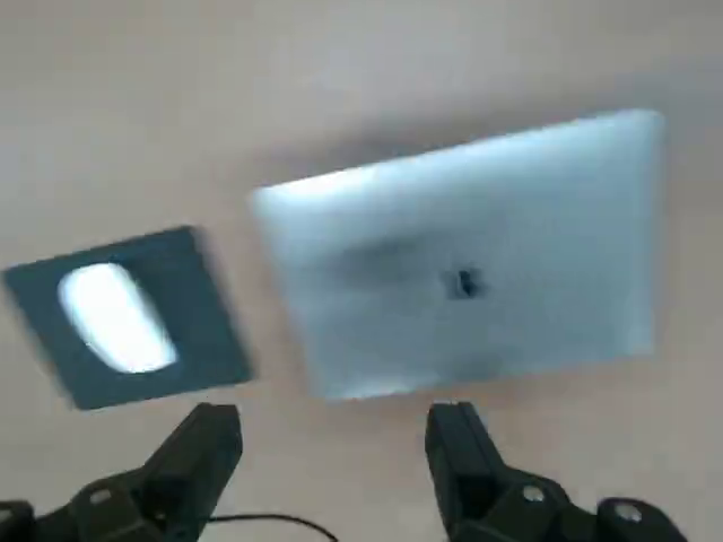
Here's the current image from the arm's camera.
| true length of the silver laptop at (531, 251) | 312 millimetres. |
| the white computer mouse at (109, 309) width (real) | 118 millimetres. |
